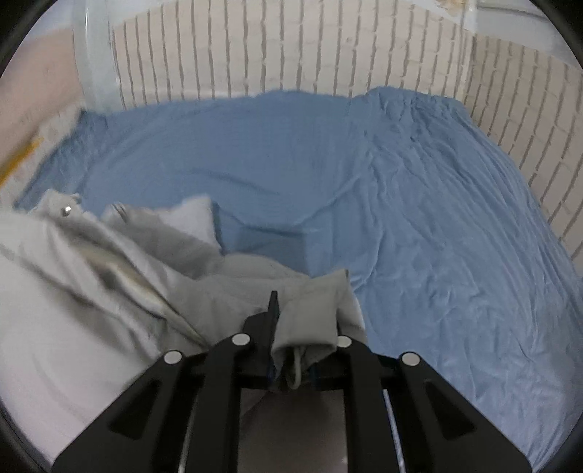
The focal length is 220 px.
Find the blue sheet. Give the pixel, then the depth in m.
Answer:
(419, 218), 0.395 m

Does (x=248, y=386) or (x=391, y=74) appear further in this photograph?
(x=391, y=74)

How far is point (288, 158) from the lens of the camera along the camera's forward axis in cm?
46.6

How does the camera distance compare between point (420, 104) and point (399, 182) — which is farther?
point (420, 104)

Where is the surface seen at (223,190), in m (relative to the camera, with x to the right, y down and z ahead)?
(-0.136, -0.094, 0.386)

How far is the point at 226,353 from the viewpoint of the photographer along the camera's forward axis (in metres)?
0.067

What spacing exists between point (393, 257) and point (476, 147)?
2.325 ft

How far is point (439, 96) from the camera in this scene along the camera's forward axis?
843 millimetres

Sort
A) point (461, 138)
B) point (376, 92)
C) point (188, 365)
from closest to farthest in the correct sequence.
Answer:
1. point (188, 365)
2. point (461, 138)
3. point (376, 92)

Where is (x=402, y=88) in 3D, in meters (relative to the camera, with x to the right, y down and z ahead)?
(0.561, -0.813, 0.877)

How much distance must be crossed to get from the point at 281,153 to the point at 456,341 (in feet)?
1.653

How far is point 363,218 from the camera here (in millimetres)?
377

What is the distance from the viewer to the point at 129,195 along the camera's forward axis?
37.8 cm

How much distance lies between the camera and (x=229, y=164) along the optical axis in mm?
447

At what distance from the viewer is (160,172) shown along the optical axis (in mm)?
431

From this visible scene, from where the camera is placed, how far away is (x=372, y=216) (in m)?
0.383

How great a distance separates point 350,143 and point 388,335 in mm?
480

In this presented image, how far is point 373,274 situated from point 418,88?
1.231m

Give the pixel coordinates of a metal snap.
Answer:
(66,210)
